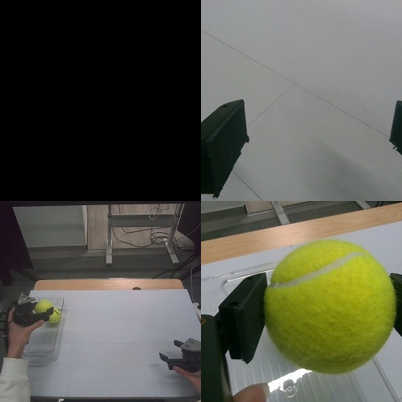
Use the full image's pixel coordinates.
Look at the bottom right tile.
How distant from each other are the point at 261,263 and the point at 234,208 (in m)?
1.686

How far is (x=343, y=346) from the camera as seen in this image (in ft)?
0.209

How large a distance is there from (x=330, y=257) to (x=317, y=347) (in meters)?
0.033

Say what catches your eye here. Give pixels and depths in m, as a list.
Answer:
- yellow-green tennis ball (330, 305): 0.060 m

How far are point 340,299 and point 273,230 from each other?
0.405m

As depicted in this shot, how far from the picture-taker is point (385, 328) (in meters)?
0.068

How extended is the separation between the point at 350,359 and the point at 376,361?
180mm

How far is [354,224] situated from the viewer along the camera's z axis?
434mm

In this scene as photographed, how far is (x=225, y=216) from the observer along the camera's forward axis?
1653 mm

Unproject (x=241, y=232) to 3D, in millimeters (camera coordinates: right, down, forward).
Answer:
(-487, -568, 1531)

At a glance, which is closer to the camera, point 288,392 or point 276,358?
point 288,392

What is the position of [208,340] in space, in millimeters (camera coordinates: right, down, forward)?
(-32, 13, 64)

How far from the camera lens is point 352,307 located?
60 millimetres

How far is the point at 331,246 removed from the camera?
0.070 m

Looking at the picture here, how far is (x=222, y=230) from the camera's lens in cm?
154.3

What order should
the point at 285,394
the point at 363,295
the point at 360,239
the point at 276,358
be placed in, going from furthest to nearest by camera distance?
1. the point at 360,239
2. the point at 276,358
3. the point at 285,394
4. the point at 363,295

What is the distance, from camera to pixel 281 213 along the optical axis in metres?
1.620

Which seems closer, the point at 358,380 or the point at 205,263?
the point at 358,380
